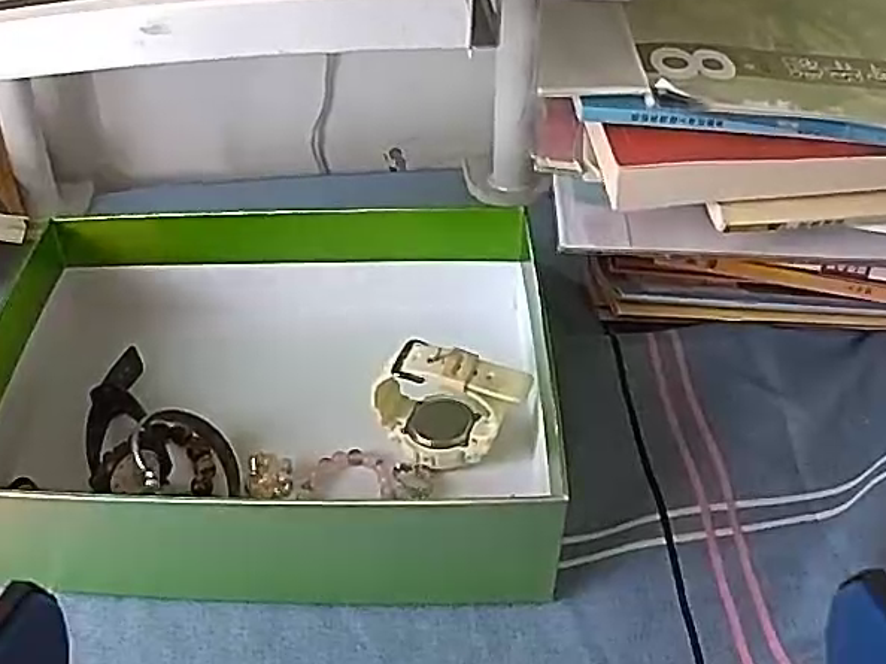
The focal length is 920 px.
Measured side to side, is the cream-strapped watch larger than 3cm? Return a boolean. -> true
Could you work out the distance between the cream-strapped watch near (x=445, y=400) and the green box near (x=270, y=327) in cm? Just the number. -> 12.5
